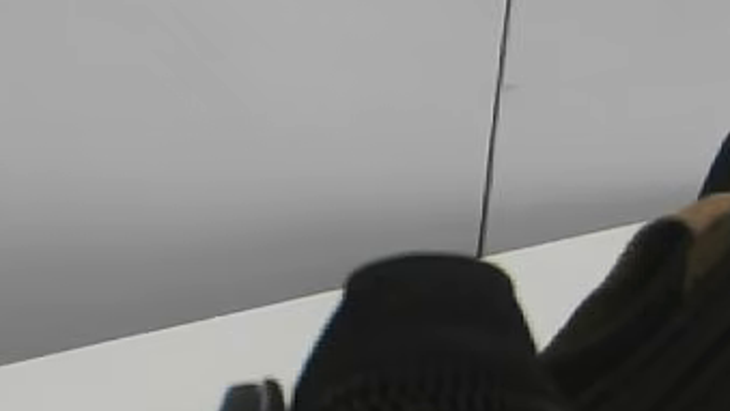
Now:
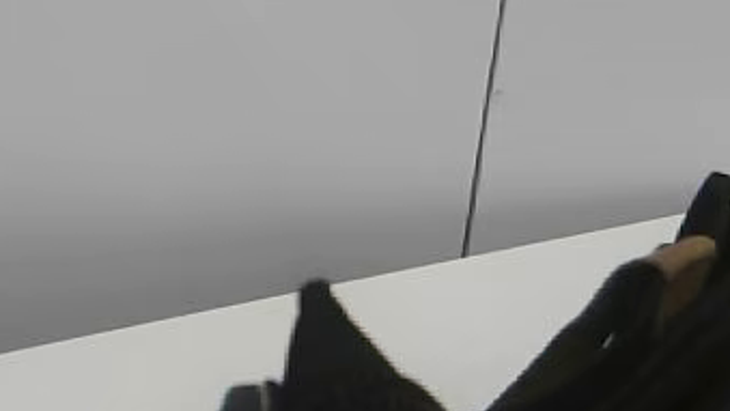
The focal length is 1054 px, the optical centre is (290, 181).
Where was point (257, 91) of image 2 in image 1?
[260, 91]
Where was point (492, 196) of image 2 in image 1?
[505, 197]
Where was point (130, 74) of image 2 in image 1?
[129, 76]
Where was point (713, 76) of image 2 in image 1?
[726, 66]
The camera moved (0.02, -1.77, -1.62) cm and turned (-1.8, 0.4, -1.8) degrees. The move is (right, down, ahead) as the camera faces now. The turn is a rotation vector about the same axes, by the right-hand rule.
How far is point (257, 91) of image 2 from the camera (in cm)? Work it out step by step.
In image 1: (260, 91)
Lens distortion: small
With the camera's turn undone = (260, 91) rotated by (1.8, -0.4, 1.8) degrees = (256, 57)
Shift in y = 57 - 91 = -34 px
Pixels from centre = 57 - 181 = -124 px
Depth = (focal length * move down - pixels from centre * move ahead) / shift = (1054 * (-1.77) - (-124) * (-1.62)) / (-34) = (-1865.58 - 200.88) / (-34) = -2066.46 / (-34) = 60.8 cm
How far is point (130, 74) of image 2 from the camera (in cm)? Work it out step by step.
In image 1: (129, 76)
Lens distortion: small
With the camera's turn undone = (129, 76) rotated by (1.8, -0.4, 1.8) degrees = (125, 37)
Shift in y = 37 - 74 = -37 px
Pixels from centre = 37 - 181 = -144 px
Depth = (focal length * move down - pixels from centre * move ahead) / shift = (1054 * (-1.77) - (-144) * (-1.62)) / (-37) = (-1865.58 - 233.28) / (-37) = -2098.86 / (-37) = 56.7 cm
